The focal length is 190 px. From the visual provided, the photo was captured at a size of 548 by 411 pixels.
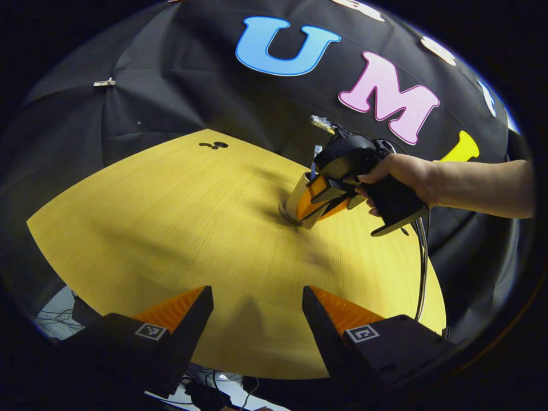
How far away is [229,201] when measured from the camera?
364 millimetres

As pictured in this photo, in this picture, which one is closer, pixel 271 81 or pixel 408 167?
pixel 408 167

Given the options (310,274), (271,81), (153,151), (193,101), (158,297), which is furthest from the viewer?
(193,101)

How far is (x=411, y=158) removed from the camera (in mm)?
167

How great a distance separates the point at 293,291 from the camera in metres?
0.245

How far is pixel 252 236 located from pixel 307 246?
11.1 cm

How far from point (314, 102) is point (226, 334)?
707 mm

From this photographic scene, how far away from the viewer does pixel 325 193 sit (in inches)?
10.46

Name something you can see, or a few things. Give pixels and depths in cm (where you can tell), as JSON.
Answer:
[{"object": "cup", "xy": [299, 191]}, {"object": "floor", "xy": [61, 314]}, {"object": "round yellow wooden table", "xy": [169, 228], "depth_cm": 24.7}, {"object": "cable", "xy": [424, 268]}]

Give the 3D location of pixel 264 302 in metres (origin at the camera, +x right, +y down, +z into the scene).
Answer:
(-0.011, 0.147, 0.214)

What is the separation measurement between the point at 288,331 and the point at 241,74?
0.787 meters

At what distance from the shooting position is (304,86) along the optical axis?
19.13 inches

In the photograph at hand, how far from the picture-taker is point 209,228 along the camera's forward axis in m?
0.283

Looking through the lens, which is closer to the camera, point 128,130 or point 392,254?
point 392,254

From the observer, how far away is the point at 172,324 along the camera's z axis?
0.238ft

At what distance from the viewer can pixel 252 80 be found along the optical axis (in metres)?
0.497

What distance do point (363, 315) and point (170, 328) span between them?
0.395ft

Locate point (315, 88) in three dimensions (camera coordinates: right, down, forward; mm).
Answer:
(147, -445, 483)
